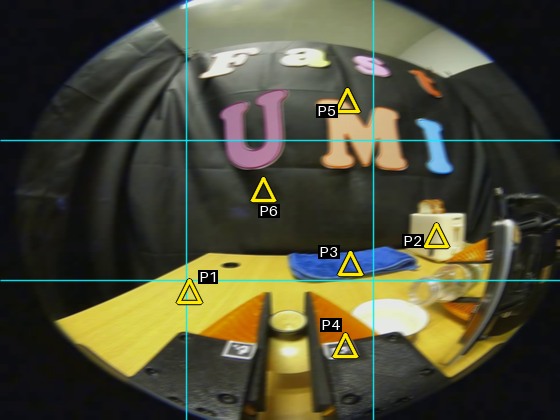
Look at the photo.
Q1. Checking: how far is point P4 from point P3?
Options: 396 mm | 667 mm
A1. 396 mm

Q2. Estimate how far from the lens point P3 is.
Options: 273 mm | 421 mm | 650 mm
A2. 421 mm

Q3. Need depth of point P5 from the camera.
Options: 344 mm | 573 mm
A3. 573 mm

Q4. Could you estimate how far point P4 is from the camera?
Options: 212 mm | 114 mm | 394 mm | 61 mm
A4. 61 mm

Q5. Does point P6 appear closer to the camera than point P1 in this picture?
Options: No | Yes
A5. No

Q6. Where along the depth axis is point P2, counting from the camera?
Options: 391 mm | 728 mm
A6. 391 mm

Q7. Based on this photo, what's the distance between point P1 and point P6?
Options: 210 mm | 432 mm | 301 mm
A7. 432 mm

